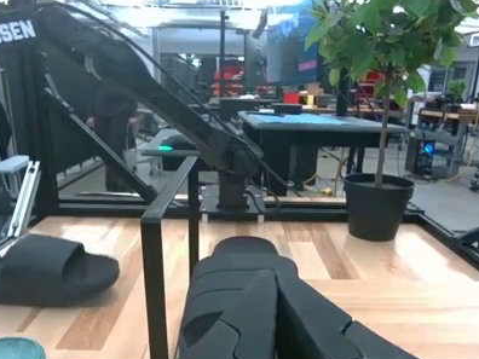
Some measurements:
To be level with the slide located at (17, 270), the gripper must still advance 309 mm.
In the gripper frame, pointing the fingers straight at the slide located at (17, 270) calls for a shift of 265 mm to the left and 161 mm down.
